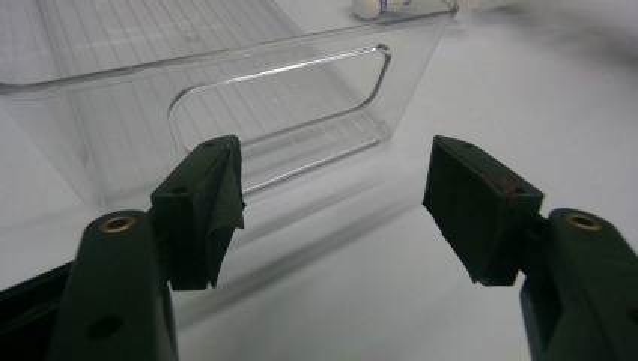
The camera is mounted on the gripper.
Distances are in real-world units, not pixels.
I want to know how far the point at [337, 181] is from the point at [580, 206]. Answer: 14.7 centimeters
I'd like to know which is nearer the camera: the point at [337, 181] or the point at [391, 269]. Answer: The point at [391, 269]
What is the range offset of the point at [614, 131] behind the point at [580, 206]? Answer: 4.9 centimeters
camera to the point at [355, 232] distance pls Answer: 15.6 centimeters
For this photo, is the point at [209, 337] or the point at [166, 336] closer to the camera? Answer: The point at [166, 336]
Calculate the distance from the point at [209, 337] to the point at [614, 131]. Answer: 30.1 centimeters
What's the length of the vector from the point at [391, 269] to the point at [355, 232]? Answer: 2.4 centimeters
